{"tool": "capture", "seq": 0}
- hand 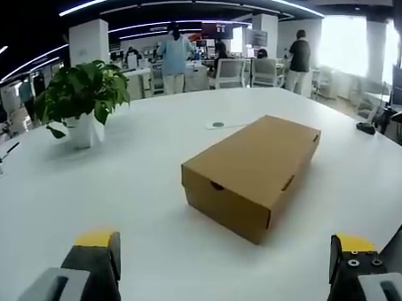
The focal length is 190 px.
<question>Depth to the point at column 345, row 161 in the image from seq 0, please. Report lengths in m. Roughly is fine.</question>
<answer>around 0.41 metres</answer>
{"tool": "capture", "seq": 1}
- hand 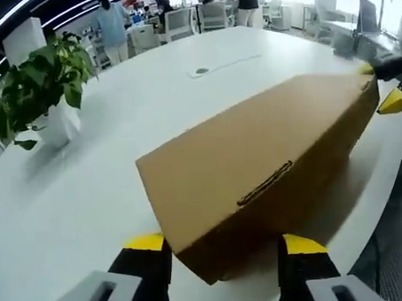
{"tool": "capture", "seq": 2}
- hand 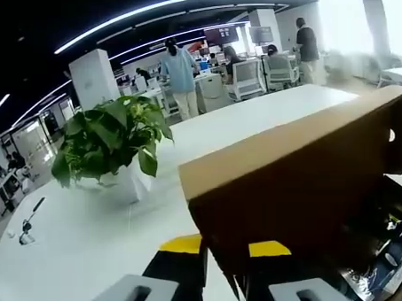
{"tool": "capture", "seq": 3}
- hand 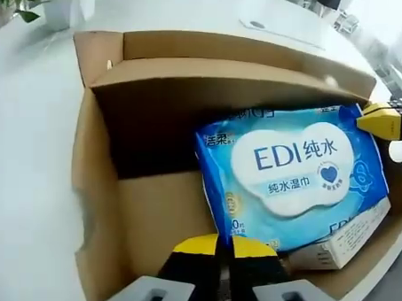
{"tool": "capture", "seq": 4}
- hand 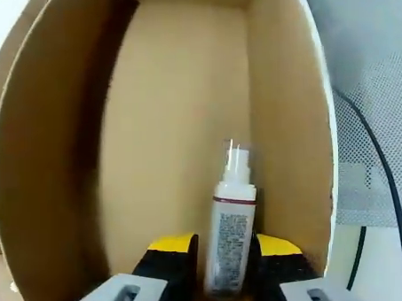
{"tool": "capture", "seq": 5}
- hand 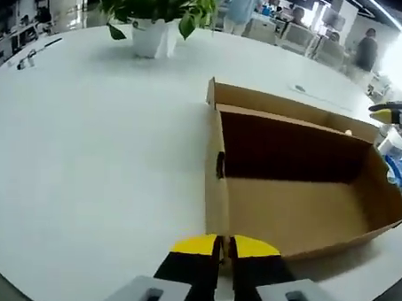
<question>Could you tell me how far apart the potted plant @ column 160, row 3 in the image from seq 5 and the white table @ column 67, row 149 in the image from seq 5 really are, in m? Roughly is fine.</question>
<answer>around 0.37 metres</answer>
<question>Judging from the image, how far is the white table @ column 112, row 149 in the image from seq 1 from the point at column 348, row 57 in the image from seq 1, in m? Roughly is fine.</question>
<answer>around 0.98 metres</answer>
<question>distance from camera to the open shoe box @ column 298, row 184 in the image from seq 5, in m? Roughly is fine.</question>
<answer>around 0.25 metres</answer>
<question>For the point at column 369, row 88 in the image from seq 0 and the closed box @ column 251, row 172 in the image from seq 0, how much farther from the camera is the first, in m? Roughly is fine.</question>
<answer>around 2.46 metres</answer>
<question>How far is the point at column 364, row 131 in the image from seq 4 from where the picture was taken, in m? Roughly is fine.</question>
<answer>around 0.16 metres</answer>
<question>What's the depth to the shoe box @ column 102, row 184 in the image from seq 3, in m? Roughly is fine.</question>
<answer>around 0.10 metres</answer>
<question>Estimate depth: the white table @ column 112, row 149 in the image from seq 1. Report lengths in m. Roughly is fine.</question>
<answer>around 0.39 metres</answer>
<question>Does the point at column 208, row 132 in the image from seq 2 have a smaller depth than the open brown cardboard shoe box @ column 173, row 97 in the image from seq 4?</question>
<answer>no</answer>
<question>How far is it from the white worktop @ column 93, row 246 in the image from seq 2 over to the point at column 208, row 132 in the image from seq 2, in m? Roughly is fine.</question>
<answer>around 0.62 metres</answer>
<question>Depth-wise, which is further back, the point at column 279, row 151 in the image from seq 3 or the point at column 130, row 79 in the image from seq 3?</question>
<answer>the point at column 279, row 151 in the image from seq 3</answer>
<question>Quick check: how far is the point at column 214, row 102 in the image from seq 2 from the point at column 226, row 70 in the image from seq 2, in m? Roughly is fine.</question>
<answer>around 0.58 metres</answer>
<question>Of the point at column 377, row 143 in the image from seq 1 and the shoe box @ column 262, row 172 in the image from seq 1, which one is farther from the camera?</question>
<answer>the point at column 377, row 143 in the image from seq 1</answer>
